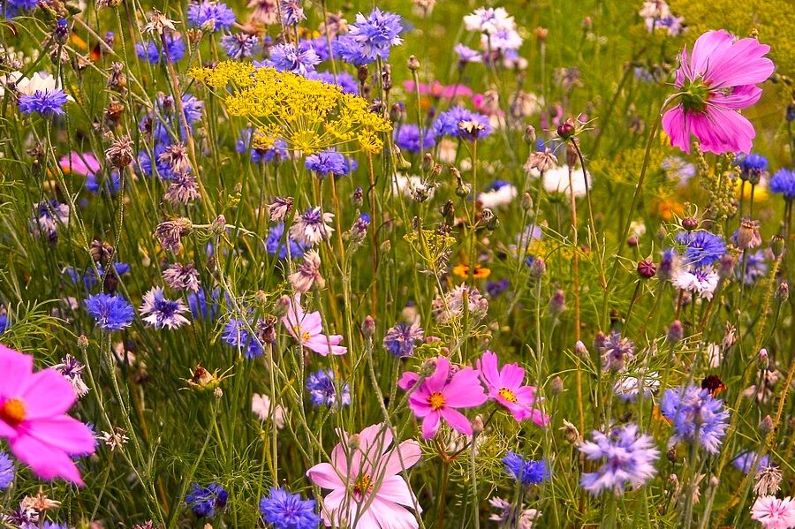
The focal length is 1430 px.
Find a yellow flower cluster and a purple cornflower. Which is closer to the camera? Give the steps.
Yellow flower cluster: at (296, 109), depth ≈ 85.1 cm
Purple cornflower: at (619, 460), depth ≈ 72.7 cm
Depths: 72.7 < 85.1
Closer: purple cornflower
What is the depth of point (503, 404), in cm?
91.0
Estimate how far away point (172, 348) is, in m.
1.001
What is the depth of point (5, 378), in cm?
69.4
